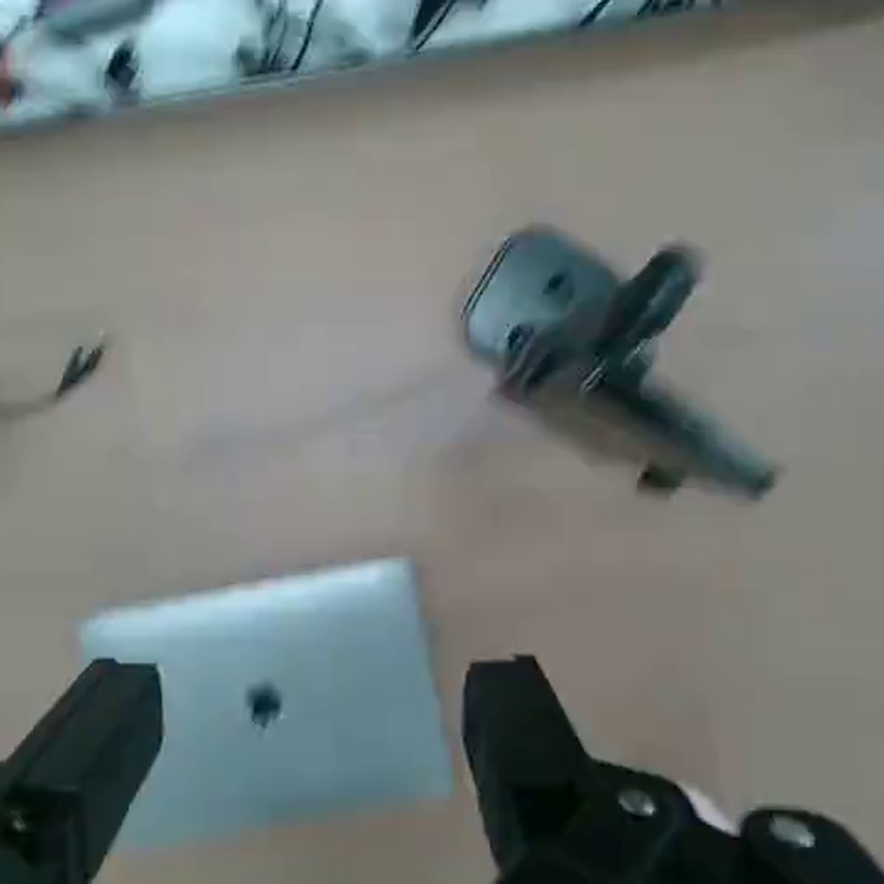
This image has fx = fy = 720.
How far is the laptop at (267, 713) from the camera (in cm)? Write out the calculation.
True size ≈ 21.6 cm
Endpoints: (243, 584), (288, 819)
Size in the image = √((288 - 243)² + (819 - 584)²) = 239 px
Depth = focal length × true size / size in the image = 720 × 21.6 / 239 = 65.1 cm
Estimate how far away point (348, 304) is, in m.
0.632
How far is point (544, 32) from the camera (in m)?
0.628
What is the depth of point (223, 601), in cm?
63.0
